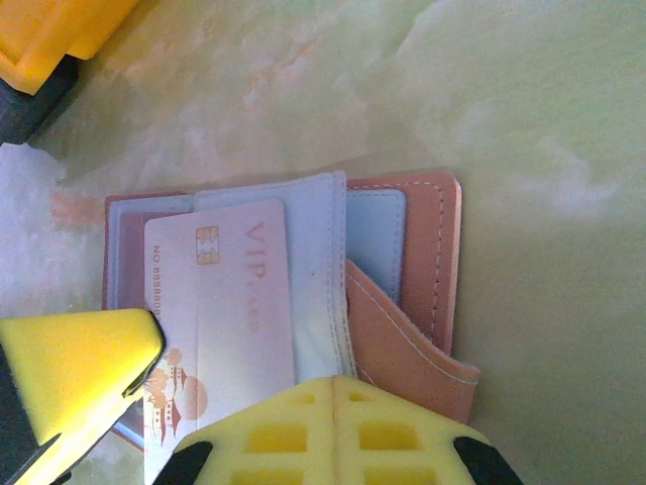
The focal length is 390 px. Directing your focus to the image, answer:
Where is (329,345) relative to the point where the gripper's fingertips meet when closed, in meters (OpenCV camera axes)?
(-0.001, -0.012, 0.000)

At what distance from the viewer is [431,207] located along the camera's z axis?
88 mm

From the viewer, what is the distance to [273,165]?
12.3cm

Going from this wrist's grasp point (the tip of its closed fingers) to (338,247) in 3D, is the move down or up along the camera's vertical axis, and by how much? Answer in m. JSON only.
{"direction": "up", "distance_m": 0.036}

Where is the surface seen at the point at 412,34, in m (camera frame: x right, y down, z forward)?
(0.021, -0.051, 0.095)

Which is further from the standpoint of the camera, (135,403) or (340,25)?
(135,403)

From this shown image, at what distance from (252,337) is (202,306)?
23 millimetres

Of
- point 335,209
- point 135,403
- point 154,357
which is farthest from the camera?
point 135,403

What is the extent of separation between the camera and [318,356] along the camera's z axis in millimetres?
95

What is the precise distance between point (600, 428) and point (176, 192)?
0.484 feet

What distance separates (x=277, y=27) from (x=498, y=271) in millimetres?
101

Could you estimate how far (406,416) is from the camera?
7.1 cm

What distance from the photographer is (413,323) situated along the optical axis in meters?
0.088

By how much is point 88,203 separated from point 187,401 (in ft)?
0.461

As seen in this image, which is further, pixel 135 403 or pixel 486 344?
pixel 135 403

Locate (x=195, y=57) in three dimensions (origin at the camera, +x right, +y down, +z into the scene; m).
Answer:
(-0.051, -0.073, 0.153)

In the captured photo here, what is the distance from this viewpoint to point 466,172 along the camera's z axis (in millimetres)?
85

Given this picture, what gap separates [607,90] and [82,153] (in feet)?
0.787

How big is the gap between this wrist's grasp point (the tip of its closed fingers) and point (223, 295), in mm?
43

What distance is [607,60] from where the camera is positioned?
0.071 meters

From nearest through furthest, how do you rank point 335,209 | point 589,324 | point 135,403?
point 589,324 < point 335,209 < point 135,403

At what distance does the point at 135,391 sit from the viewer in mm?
131

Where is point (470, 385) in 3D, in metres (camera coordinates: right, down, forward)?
(0.029, 0.029, 0.079)

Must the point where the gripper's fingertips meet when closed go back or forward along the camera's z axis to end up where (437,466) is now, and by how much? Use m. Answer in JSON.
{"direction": "back", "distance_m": 0.035}

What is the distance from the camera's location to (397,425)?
0.233 feet

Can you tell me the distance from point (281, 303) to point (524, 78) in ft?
0.245
